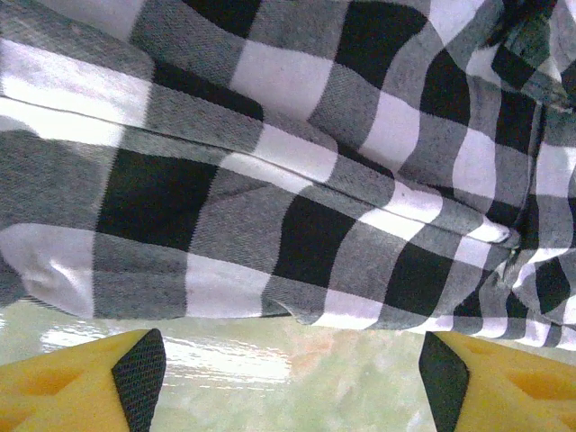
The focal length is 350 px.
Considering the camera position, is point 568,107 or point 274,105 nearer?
point 274,105

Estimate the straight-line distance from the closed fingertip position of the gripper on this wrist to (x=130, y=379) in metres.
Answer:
0.04

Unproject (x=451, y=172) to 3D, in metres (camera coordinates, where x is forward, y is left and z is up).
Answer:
(0.218, -0.101, 0.027)

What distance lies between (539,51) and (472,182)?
99 mm

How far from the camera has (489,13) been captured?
0.664 feet

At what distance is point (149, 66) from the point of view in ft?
0.36

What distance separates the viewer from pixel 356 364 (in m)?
0.23

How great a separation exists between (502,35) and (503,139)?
0.07 metres

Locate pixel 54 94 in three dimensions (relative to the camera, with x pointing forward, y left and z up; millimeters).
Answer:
(105, 70, 36)

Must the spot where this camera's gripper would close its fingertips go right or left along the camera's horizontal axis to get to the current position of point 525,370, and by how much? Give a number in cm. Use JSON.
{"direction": "right", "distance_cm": 4.6}

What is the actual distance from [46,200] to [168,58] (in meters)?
0.07

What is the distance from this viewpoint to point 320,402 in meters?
0.23

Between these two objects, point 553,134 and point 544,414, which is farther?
point 553,134

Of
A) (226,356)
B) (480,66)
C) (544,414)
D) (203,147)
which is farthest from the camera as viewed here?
(480,66)

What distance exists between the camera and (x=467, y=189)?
0.740 feet

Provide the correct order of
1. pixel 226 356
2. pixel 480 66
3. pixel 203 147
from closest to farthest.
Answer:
pixel 203 147, pixel 226 356, pixel 480 66

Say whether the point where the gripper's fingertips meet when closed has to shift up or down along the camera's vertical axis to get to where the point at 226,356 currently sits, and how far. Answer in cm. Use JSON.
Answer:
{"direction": "down", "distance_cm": 4.7}

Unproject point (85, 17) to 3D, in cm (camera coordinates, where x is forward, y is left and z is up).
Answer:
(12.0, 6.9, 6.8)

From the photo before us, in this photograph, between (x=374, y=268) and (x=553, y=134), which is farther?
(x=553, y=134)

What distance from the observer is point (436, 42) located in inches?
7.55

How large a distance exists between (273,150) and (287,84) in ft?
0.10

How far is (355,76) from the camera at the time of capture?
6.33 inches

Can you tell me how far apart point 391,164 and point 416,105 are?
3.5cm

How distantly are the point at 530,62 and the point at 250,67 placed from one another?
20.9 centimetres

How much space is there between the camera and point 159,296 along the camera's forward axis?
15.7cm

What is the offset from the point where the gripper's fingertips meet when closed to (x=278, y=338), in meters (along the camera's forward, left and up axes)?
(0.109, 0.007, -0.041)

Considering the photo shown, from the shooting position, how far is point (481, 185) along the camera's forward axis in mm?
234
